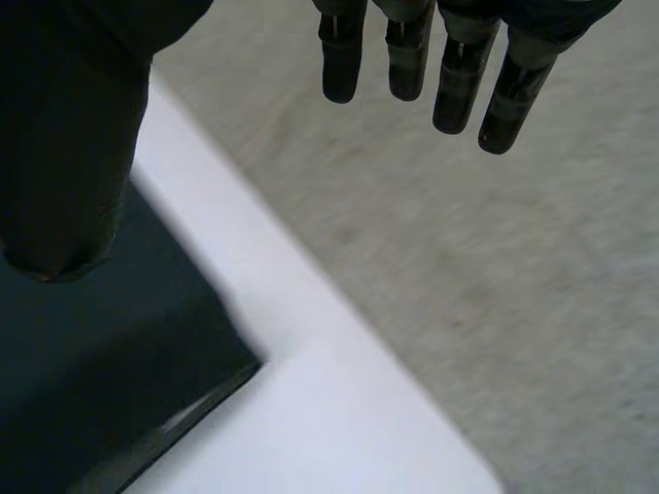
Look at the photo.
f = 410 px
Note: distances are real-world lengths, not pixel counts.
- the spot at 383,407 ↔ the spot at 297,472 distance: 19.1 cm
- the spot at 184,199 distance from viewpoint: 48.9 cm
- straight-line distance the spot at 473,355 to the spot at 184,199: 44.5 cm
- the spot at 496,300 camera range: 55.2 cm
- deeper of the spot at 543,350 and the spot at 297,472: The spot at 543,350
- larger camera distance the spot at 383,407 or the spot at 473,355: The spot at 473,355
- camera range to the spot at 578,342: 52.6 cm
